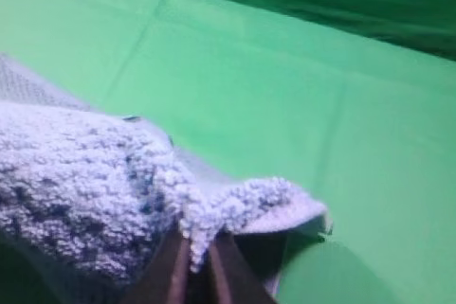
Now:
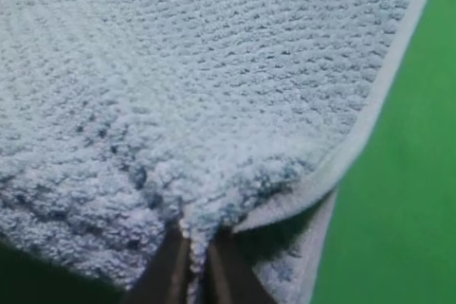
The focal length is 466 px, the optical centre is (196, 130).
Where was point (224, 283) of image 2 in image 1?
on the gripper
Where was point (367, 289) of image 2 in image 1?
out of view
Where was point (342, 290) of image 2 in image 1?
out of view
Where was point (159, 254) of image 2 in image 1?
on the gripper
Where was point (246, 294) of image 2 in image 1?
on the gripper
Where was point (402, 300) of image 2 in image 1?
out of view
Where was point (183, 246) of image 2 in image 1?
on the gripper
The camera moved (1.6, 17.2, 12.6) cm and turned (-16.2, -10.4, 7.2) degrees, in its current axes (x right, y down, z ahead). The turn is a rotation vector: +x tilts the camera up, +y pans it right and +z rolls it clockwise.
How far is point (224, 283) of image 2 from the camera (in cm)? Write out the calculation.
In image 1: it moves with the camera, so can't triangulate
Estimated depth ≈ 9.0 cm
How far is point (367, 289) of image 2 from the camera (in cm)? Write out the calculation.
In image 1: out of view, so can't triangulate
Estimated depth ≈ 23.7 cm
